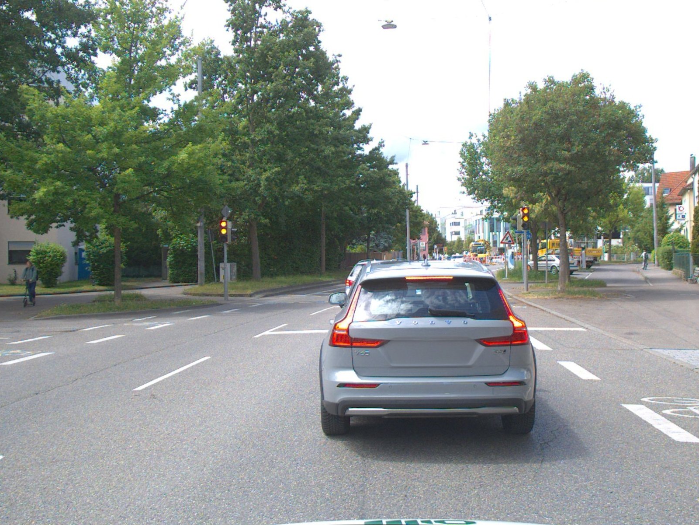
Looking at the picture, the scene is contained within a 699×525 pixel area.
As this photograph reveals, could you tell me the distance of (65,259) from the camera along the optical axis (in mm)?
38914

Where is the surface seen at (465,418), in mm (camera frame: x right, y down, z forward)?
(1088, 1402, 6609)

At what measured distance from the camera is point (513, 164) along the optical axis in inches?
955

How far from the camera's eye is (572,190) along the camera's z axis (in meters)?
24.1

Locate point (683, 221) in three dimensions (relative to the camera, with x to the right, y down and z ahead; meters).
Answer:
(36.40, -4.30, 75.34)

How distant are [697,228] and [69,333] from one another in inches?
1372

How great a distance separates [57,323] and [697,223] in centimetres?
3431

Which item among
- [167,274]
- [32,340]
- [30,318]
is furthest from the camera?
[167,274]

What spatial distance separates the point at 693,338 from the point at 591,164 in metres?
10.5

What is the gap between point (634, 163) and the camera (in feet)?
74.3

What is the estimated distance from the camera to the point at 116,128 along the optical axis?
22276 mm

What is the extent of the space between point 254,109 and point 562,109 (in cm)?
1758

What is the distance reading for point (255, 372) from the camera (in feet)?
32.8

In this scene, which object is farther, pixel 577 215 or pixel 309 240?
pixel 309 240

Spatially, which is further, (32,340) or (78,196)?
(78,196)

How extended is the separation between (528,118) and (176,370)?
1666 centimetres

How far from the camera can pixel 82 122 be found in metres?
23.7

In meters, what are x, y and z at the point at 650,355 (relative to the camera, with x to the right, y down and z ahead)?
(4.75, 1.40, 10.91)

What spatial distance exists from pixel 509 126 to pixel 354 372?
65.8 ft

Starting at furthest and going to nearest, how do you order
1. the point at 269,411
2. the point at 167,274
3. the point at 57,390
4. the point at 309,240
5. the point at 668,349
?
the point at 309,240, the point at 167,274, the point at 668,349, the point at 57,390, the point at 269,411

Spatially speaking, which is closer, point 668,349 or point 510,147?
point 668,349

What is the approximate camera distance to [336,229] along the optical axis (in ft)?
177

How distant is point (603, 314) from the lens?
17500 mm
